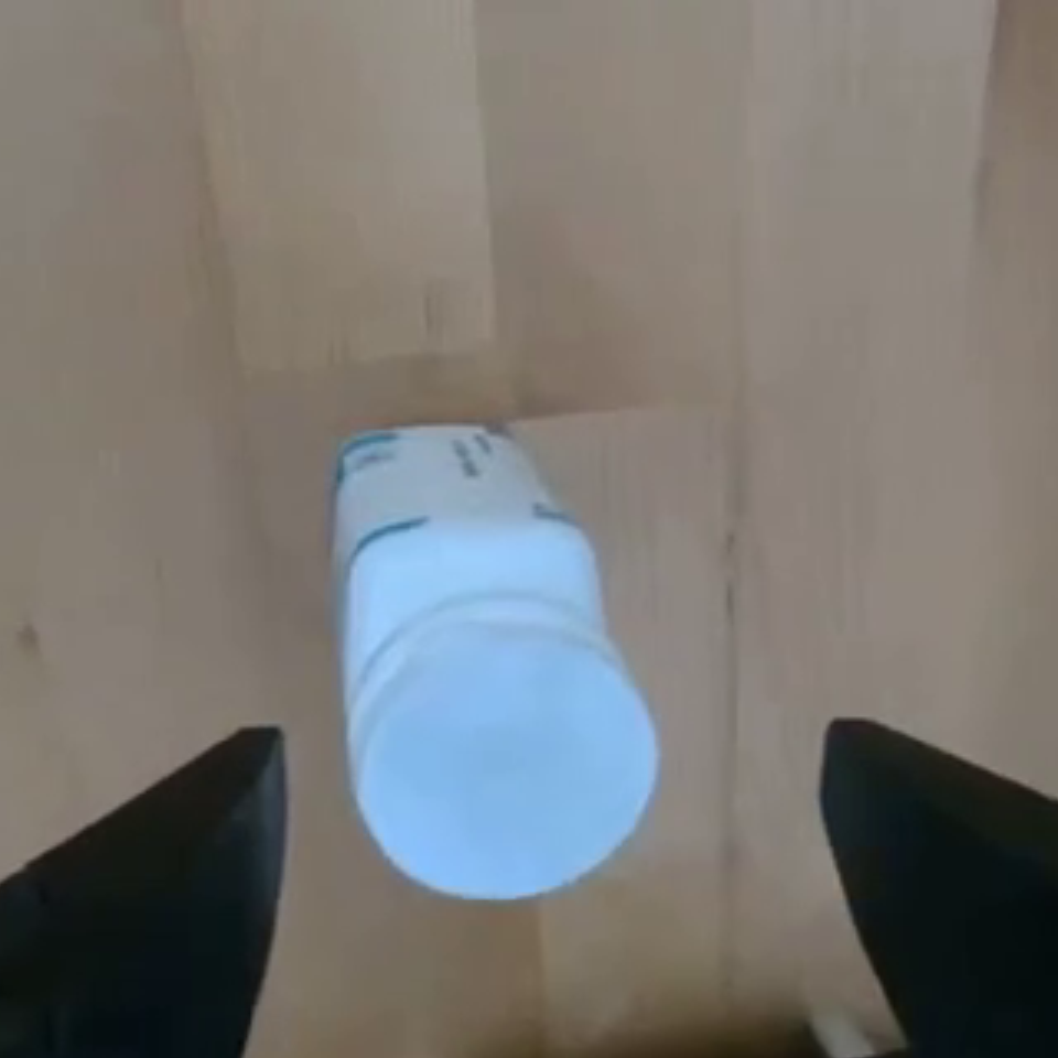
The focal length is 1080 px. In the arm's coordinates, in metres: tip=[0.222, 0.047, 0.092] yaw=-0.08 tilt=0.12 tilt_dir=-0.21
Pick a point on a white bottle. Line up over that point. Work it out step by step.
White bottle: pixel (497, 709)
Where the gripper would land: (528, 674)
Error right in the image ≈ -0.004 m
Error up in the image ≈ -0.004 m
Image right, in the arm's axes = (cos(yaw), sin(yaw)) = (cos(-0.08), sin(-0.08)) = (0.997, -0.080)
Image up, in the arm's axes = (-sin(yaw), cos(yaw)) = (0.080, 0.997)
Move = error right × image right + error up × image up = -0.004 × (0.997, -0.080) + (-0.004) × (0.080, 0.997) = (-0.004, -0.004) m
Goal = tip + move = (0.222, 0.047) + (-0.004, -0.004) = (0.218, 0.043) m
Length of the move = √((-0.004)² + (-0.004)²) = 0.006 m
Already lined up (within 0.02 m)? 0.006 < 0.02, so yes
